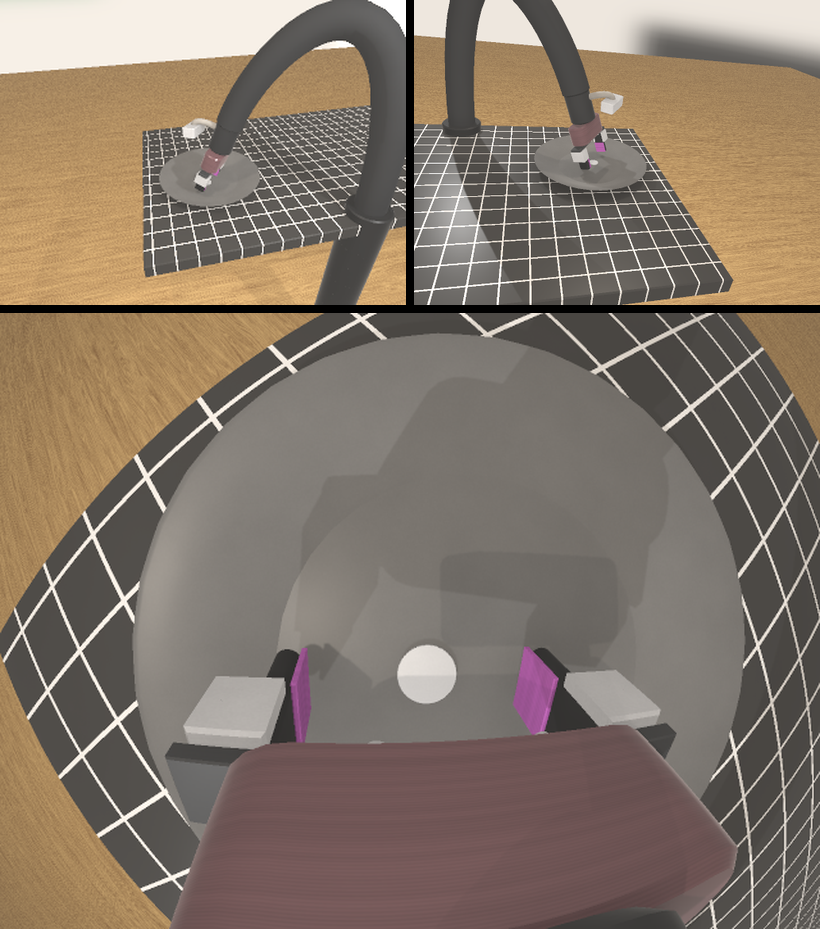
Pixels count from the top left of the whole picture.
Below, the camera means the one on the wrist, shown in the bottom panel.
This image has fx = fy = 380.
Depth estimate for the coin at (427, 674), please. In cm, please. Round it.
13 centimetres

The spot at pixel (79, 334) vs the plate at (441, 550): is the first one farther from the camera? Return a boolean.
True

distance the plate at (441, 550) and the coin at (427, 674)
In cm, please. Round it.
4 centimetres

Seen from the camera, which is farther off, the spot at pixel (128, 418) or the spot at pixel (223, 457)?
The spot at pixel (128, 418)

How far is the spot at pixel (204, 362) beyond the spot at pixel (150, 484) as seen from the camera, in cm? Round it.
59 centimetres

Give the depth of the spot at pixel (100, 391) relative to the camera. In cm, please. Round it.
70 centimetres

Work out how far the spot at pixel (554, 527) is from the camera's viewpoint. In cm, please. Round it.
14 centimetres

